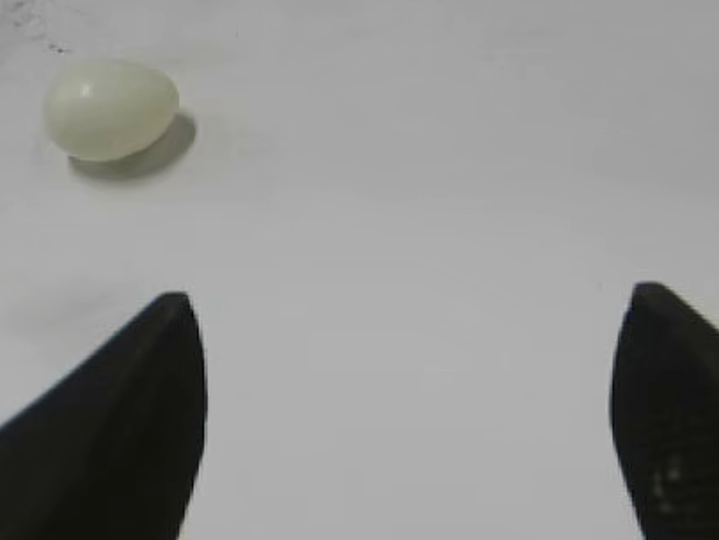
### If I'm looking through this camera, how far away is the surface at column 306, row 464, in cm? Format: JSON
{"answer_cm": 32.5}

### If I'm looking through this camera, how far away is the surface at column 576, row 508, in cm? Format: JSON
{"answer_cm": 30.9}

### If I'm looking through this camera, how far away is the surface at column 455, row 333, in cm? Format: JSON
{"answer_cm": 34.5}

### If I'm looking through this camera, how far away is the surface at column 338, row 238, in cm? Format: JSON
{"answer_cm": 37.2}

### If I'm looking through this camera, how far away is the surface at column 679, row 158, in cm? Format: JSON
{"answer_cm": 38.5}

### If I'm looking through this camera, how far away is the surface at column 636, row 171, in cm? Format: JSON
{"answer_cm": 38.2}

